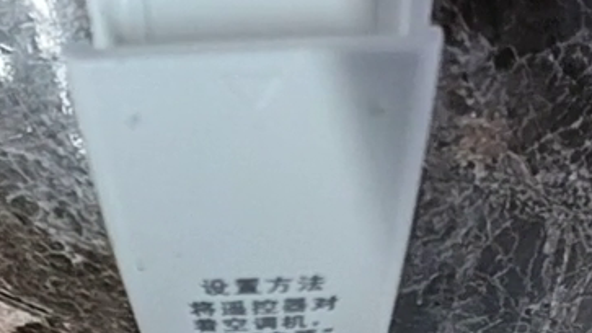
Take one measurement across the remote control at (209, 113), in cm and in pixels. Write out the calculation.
True size ≈ 2.7 cm
Edges: (77, 115), (430, 112)
Size in pixels = √((430 - 77)² + (115 - 112)²) = 353 px
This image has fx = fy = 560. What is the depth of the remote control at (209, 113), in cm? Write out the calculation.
Depth = focal length · true size / size in pixels = 560 · 2.7 / 353 = 4.3 cm
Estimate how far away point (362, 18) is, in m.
0.043
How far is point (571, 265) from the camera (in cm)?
9.8
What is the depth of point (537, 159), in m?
0.083
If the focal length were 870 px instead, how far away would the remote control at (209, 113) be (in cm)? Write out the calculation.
Depth = focal length · true size / size in pixels = 870 · 2.7 / 353 = 6.7 cm
